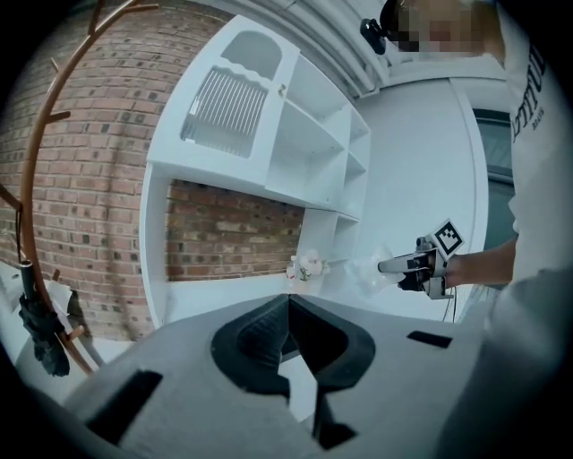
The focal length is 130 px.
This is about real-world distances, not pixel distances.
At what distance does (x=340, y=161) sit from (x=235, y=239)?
66.6 cm

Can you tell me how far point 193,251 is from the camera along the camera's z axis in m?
0.552

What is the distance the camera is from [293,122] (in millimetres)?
463

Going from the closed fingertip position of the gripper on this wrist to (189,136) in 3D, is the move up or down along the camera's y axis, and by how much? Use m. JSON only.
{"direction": "up", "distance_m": 0.263}

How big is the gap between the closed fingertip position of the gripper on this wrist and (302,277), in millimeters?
576

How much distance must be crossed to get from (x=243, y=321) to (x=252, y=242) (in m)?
0.684

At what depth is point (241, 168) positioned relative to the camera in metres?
0.313

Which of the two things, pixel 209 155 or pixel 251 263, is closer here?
pixel 209 155

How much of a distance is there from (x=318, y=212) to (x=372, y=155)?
880 millimetres

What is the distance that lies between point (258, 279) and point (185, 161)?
65.2cm

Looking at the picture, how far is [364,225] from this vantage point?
1057 millimetres

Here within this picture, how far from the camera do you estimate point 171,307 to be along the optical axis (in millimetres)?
391

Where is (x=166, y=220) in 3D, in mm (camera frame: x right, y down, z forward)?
(-512, -39, 456)

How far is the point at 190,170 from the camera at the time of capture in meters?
0.266

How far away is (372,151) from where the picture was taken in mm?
1019

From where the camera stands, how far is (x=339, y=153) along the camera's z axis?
2.000 feet

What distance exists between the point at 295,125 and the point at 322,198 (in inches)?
14.68

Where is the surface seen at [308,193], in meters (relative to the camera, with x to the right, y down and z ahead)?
(0.121, -0.209, 0.759)

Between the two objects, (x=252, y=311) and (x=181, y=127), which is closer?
(x=252, y=311)

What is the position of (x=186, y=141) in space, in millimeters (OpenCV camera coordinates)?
(-225, -197, 228)

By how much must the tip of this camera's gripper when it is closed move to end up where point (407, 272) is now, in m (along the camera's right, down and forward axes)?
(0.244, 0.036, 0.111)

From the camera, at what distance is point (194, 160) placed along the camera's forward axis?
0.247 metres

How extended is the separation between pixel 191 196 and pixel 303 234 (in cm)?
61.5

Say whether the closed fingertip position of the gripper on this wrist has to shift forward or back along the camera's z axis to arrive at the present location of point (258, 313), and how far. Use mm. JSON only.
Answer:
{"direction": "back", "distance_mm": 34}

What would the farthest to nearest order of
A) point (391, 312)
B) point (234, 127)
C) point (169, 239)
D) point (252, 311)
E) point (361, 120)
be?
1. point (391, 312)
2. point (361, 120)
3. point (169, 239)
4. point (234, 127)
5. point (252, 311)

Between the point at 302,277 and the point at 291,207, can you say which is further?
the point at 291,207

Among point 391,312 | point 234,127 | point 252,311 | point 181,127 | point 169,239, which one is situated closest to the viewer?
point 252,311
